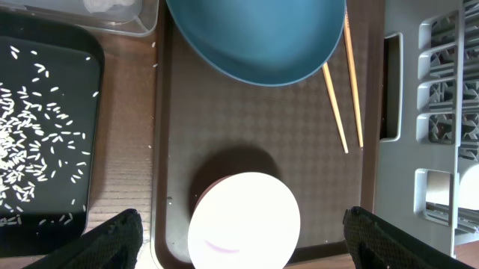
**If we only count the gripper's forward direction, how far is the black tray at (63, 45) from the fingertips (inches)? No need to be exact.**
6 inches

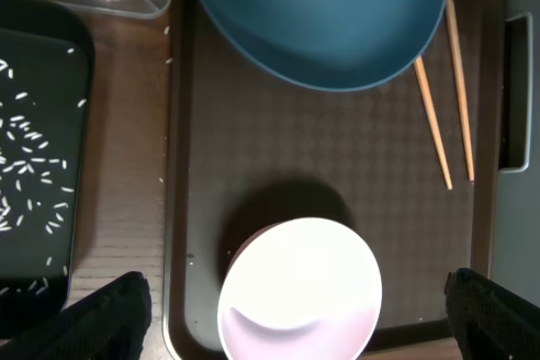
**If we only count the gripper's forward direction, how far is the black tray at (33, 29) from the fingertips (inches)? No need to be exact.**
6 inches

